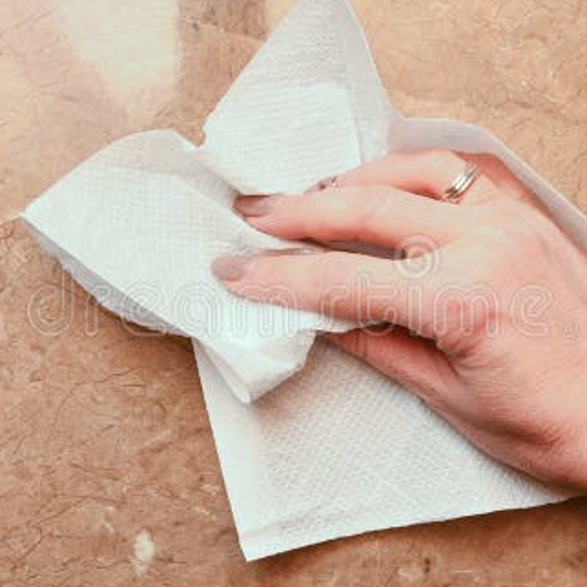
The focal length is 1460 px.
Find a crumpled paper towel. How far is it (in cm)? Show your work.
Position in the image: (248, 345)
Edge pixels: (172, 132), (462, 514)
Size in pixels = sqrt((462 - 172)^2 + (514 - 132)^2) = 480 px
Physical size: about 16.0 cm
Depth = focal length * physical size / size in pixels = 1460 * 16.0 / 480 = 48.7 cm
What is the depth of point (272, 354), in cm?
46.8
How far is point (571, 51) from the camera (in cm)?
51.3
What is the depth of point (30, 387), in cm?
49.3
